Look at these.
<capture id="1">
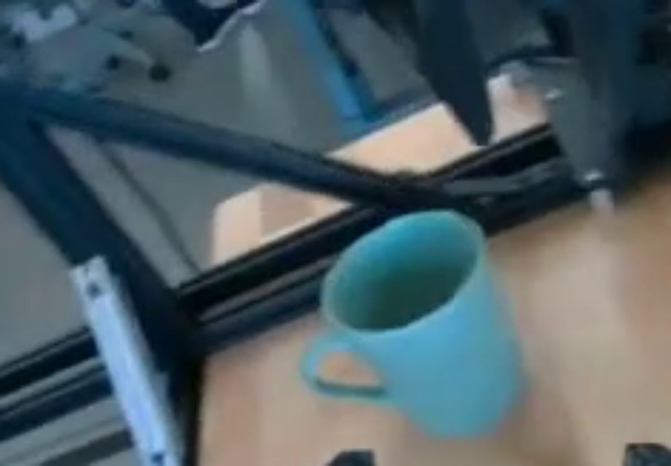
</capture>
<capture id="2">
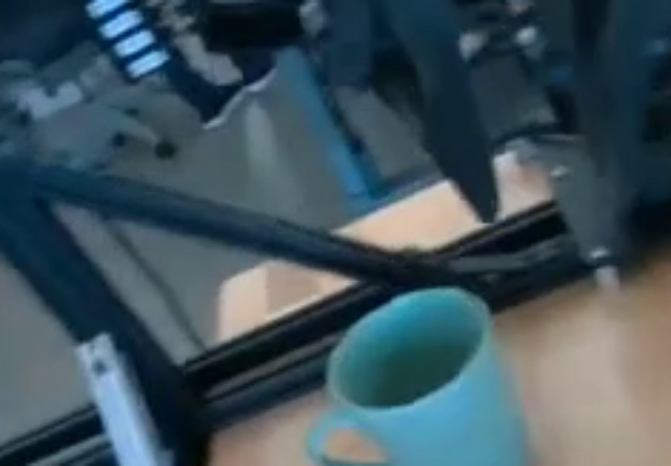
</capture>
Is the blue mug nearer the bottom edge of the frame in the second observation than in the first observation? yes
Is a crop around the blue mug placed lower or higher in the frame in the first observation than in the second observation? higher
